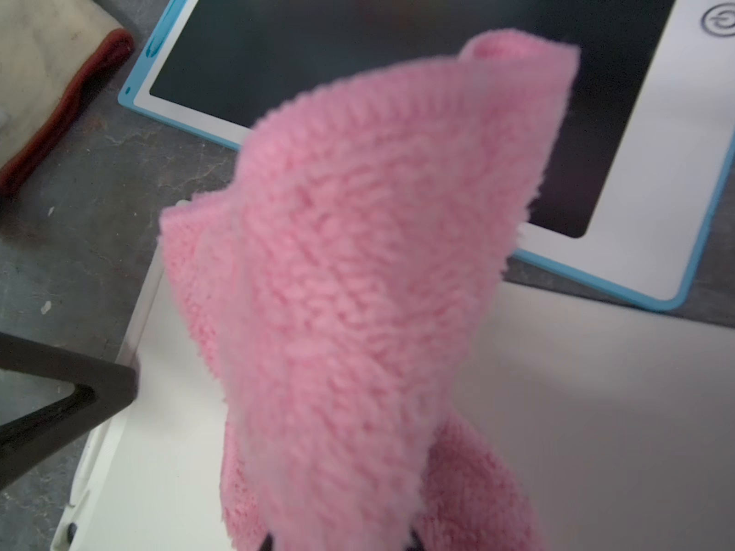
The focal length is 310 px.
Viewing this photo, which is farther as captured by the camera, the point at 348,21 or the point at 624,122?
the point at 348,21

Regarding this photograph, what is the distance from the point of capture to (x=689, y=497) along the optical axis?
0.310 ft

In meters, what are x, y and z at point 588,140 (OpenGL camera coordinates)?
(0.079, 0.045, -0.118)

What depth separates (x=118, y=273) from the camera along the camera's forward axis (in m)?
0.156

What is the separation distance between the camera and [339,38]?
151 millimetres

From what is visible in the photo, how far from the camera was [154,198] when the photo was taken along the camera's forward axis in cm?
16.2

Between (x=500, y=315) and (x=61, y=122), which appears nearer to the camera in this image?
(x=500, y=315)

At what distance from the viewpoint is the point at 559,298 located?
0.111 m

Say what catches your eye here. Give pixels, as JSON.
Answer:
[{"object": "fluffy pink cloth", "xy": [359, 262]}]

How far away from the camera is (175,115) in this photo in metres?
0.169

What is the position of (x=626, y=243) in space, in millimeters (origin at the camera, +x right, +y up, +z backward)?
(84, 10, -109)

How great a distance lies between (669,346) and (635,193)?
0.047 meters

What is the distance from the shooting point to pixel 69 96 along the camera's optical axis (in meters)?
0.183

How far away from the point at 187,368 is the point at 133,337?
0.124 feet

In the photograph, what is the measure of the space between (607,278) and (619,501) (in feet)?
0.201

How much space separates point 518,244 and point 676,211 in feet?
0.154

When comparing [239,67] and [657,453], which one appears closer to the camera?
[657,453]

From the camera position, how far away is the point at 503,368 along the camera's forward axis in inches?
4.34
